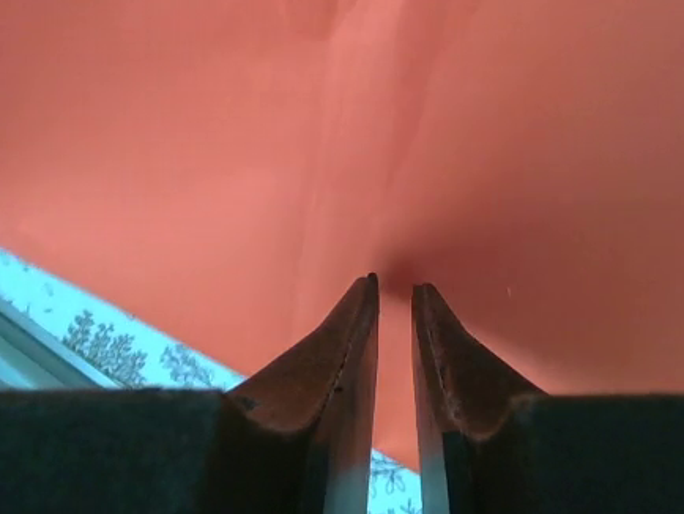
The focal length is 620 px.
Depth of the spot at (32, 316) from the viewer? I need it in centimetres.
26.9 cm

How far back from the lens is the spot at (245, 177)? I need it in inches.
7.6 in

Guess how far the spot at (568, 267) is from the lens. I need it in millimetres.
167 mm

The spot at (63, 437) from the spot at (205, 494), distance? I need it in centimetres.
0.8 cm

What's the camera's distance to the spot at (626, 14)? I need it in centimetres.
14.4 cm

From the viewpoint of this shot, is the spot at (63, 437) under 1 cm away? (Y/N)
N

